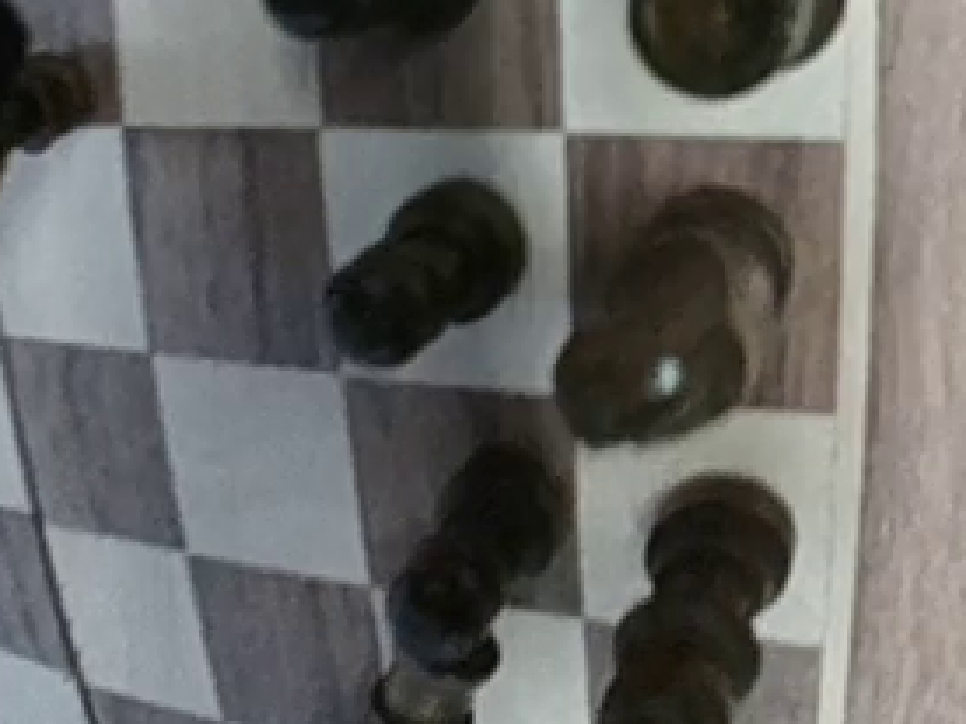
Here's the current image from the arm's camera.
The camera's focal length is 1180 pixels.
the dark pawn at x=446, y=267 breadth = 0.5 inches
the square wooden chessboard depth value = 6.1 inches
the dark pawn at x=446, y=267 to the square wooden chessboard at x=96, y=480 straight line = 3.2 inches
